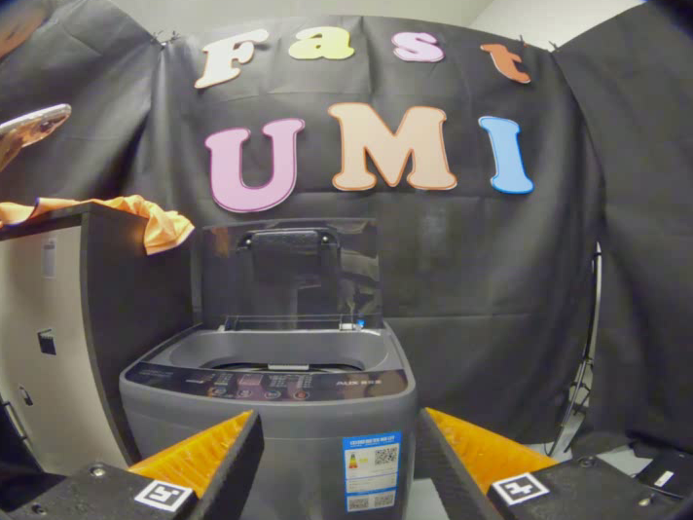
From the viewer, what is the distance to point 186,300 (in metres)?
0.588

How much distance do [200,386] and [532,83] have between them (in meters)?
1.364

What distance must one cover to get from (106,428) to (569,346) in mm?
1224

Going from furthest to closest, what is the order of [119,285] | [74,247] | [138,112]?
[138,112] > [119,285] > [74,247]

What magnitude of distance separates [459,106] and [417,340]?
79.3 cm

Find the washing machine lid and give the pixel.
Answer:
(290, 272)

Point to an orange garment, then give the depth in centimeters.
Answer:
[154,218], 42.6 centimeters

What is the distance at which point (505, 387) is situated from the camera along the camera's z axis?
0.808 metres

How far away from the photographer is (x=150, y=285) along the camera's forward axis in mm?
446

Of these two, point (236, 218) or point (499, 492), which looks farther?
point (236, 218)

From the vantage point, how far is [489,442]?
9.6 cm

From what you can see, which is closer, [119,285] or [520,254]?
[119,285]

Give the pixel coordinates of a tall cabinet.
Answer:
[45, 332]

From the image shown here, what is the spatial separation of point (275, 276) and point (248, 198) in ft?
1.142

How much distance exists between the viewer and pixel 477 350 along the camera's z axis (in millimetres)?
803

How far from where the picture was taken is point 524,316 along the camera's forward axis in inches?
31.77

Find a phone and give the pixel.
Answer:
(6, 132)

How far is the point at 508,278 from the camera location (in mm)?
809

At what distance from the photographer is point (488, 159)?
2.679ft

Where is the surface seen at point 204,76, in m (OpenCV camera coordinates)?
(-0.482, -0.747, 0.850)

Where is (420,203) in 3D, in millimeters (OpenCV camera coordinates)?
(194, -174, 811)
